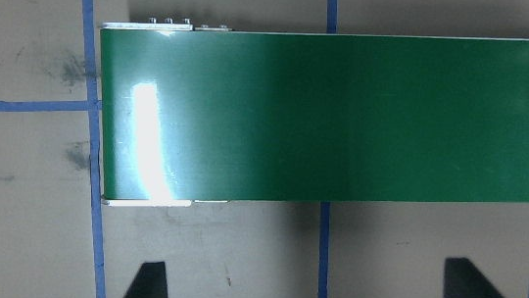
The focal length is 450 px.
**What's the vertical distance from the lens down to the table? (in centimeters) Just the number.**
46.4

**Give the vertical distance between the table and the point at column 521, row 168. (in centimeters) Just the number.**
6.9

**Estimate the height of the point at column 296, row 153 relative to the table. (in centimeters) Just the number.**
7.1

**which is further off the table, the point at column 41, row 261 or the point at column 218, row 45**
point at column 218, row 45

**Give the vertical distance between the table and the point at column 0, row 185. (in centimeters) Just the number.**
0.0

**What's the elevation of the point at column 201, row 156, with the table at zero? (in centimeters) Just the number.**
7.0

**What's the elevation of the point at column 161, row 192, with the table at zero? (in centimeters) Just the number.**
7.1

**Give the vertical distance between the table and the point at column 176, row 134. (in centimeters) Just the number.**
6.9

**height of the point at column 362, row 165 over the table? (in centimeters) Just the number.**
7.1

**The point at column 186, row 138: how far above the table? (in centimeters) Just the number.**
6.9

